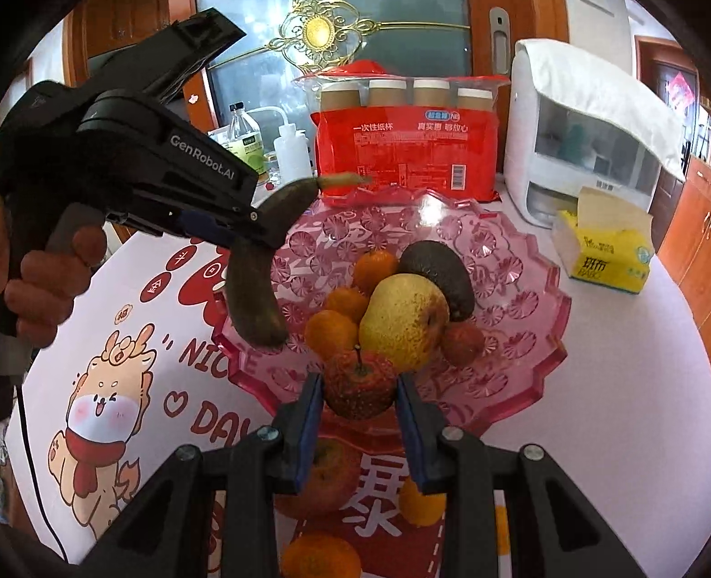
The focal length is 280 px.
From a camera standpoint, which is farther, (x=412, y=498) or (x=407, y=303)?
(x=407, y=303)

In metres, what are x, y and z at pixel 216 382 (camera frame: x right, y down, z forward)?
(-0.127, 0.083, 0.218)

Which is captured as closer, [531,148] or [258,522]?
[258,522]

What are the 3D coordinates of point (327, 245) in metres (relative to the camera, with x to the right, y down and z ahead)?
(-0.030, -0.047, 0.295)

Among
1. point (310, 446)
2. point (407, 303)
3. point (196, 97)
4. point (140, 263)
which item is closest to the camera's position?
point (310, 446)

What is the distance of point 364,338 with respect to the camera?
18.1 centimetres

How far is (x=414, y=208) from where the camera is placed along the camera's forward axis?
29.8 centimetres

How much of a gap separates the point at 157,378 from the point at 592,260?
50.2 cm

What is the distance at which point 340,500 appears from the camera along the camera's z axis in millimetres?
119

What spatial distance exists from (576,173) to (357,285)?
329 mm

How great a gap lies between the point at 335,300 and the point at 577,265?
0.284 meters

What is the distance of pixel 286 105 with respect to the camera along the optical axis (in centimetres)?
51.5

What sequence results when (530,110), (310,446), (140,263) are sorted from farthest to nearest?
(140,263)
(530,110)
(310,446)

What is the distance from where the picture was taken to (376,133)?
34.8cm

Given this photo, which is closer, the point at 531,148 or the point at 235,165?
the point at 235,165

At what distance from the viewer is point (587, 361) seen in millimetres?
188

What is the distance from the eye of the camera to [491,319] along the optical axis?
0.693 ft

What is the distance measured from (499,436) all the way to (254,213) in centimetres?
22.1

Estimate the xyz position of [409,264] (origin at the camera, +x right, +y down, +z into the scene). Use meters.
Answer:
(0.045, -0.021, 0.229)

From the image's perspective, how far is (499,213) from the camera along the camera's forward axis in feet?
0.810

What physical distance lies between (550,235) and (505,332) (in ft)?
0.846

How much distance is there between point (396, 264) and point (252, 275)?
0.458ft

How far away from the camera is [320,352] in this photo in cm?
19.0
